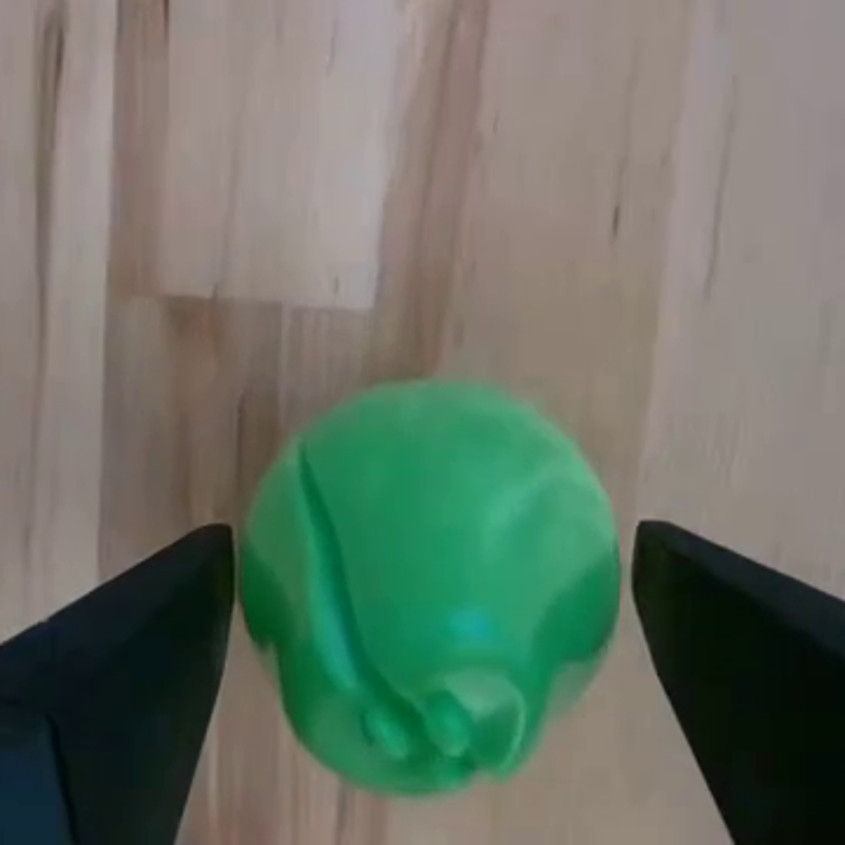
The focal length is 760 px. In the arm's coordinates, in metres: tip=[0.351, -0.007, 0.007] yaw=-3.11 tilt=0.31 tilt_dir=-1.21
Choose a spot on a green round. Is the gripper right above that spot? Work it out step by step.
Green round: at (433, 583)
Where the gripper would land: (443, 553)
Error right in the picture ≈ -0.001 m
Error up in the picture ≈ 0.005 m (measured in the arm's xy plane; from this camera angle, the point appears below the landing spot)
Picture right, in the arm's axes = (cos(yaw), sin(yaw)) = (cos(-3.11), sin(-3.11)) = (-1.000, -0.032)
Picture up, in the arm's axes = (-sin(yaw), cos(yaw)) = (0.032, -1.000)
Move = error right × picture right + error up × picture up = -0.001 × (-1.000, -0.032) + 0.005 × (0.032, -1.000) = (0.001, -0.005) m
Target = tip + move = (0.351, -0.007) + (0.001, -0.005) = (0.352, -0.012) m
Length of the move = √(0.001² + (-0.005)²) = 0.005 m
Lined up (within 0.02 m)? 0.005 < 0.02, so yes
